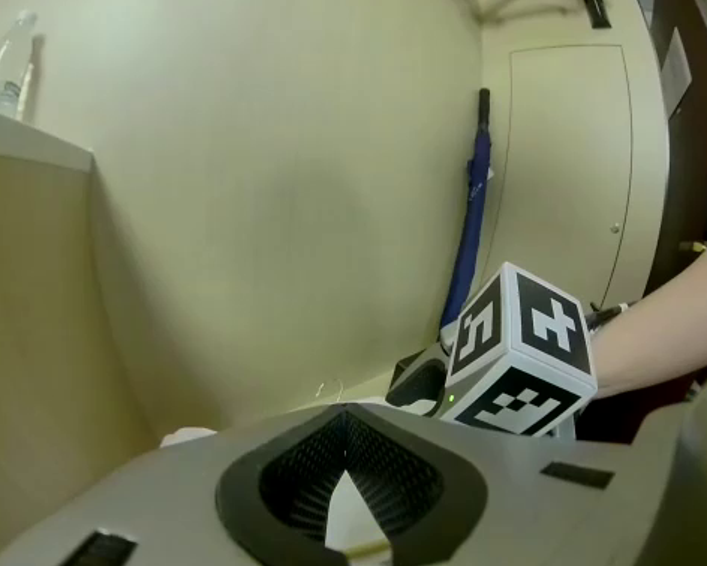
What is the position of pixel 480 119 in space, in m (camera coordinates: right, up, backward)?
(0.405, 0.524, -0.587)

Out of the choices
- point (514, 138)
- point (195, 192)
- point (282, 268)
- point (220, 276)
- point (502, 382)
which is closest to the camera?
point (502, 382)

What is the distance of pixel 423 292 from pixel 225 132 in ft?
1.974

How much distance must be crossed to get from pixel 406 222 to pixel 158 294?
52.5cm

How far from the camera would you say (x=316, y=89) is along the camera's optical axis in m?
0.324

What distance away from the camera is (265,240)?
360 mm

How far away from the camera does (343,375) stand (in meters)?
0.561

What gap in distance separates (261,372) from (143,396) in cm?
23.4

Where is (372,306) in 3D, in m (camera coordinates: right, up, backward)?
(0.046, -0.057, -0.548)

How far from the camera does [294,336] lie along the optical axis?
0.448m

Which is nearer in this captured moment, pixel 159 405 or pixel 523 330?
pixel 523 330

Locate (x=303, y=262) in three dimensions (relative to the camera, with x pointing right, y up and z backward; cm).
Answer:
(-9.3, 3.8, -41.4)

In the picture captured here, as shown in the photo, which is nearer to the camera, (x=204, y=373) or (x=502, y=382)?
(x=502, y=382)

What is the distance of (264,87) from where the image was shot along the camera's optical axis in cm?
27.8

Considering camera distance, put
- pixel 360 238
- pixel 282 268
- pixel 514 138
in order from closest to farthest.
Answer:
pixel 282 268 → pixel 360 238 → pixel 514 138

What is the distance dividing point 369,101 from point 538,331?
0.486 meters

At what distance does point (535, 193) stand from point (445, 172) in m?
0.281

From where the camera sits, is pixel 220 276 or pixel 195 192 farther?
pixel 220 276

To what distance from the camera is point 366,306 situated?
53.7 centimetres

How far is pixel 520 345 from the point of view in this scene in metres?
0.097

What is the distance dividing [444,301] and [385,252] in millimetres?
341

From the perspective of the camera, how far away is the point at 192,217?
0.282 m

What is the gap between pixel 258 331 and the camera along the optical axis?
0.399m
